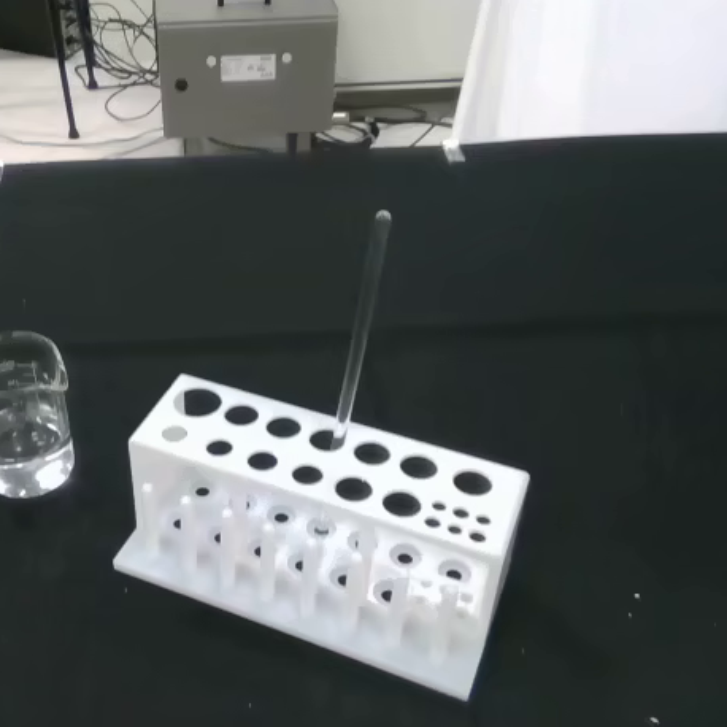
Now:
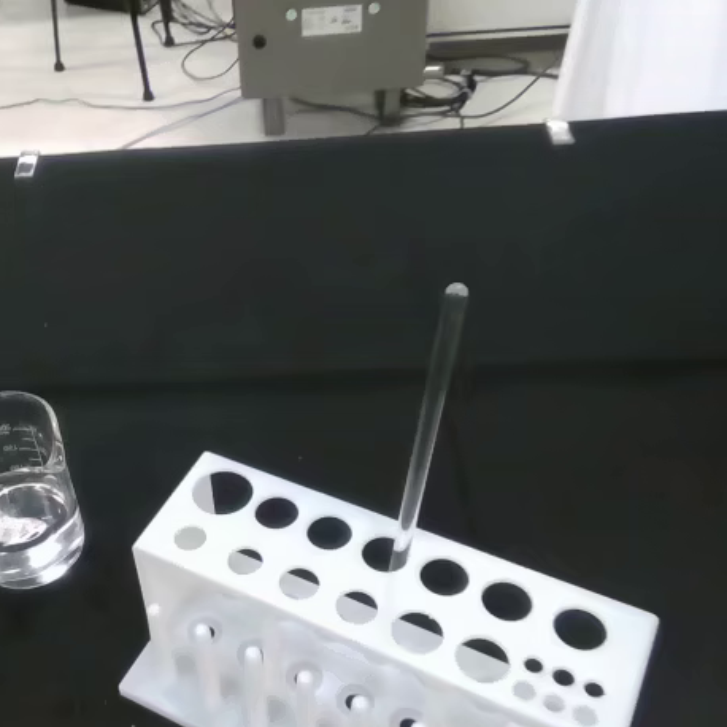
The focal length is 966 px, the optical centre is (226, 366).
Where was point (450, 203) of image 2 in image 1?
[365, 206]
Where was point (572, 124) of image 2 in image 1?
[464, 147]
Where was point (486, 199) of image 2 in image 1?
[394, 203]
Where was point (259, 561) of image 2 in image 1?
[230, 447]
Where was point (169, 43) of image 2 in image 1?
[92, 86]
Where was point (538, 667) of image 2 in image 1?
[442, 507]
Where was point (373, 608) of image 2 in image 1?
[320, 475]
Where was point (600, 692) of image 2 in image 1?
[488, 521]
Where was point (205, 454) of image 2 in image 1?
[181, 376]
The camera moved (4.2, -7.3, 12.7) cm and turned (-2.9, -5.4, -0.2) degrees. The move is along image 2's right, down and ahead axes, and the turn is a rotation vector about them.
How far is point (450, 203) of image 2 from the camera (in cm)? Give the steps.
Same point in image 1: (365, 206)
Lens distortion: small
Corrected for the turn = (365, 206) rotated by (2.9, 5.4, 0.2) degrees = (462, 152)
Disparity in y = 152 − 203 = -51 px
Pixels from centre = 152 − 366 = -214 px
Depth = (focal length × move down − pixels from centre × move ahead) / disparity = (966 × (-7.3) − (-214) × 12.7) / (-51) = (-7051.8 − (-2717.8)) / (-51) = -4334 / (-51) = 85.0 cm
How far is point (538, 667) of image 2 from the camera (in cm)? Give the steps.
Same point in image 1: (442, 507)
Lens distortion: small
Corrected for the turn = (442, 507) rotated by (2.9, 5.4, 0.2) degrees = (538, 461)
Disparity in y = 461 − 667 = -206 px
Pixels from centre = 461 − 366 = 95 px
Depth = (focal length × move down − pixels from centre × move ahead) / disparity = (966 × (-7.3) − 95 × 12.7) / (-206) = (-7051.8 − 1206.5) / (-206) = -8258.3 / (-206) = 40.1 cm
